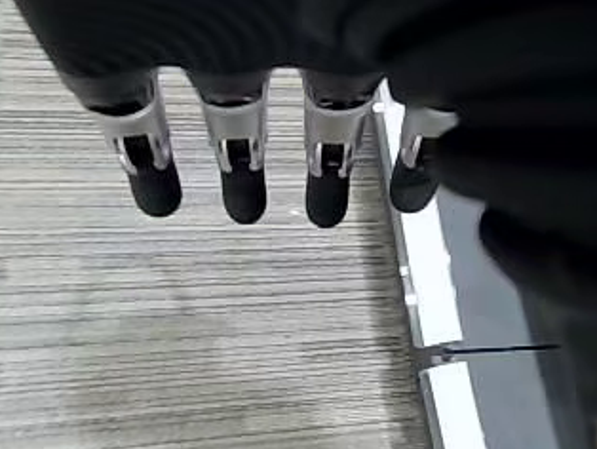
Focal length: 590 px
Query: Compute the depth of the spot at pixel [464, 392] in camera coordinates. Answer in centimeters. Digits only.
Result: 50.4
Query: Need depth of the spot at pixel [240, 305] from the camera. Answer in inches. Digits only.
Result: 26.2
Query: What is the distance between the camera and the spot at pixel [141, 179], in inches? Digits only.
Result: 7.1
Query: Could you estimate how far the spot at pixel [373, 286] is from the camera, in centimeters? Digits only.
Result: 70.0
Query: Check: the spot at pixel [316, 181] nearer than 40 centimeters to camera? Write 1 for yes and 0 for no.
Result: 1
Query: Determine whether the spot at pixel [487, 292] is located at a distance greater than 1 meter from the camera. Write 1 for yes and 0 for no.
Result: 0
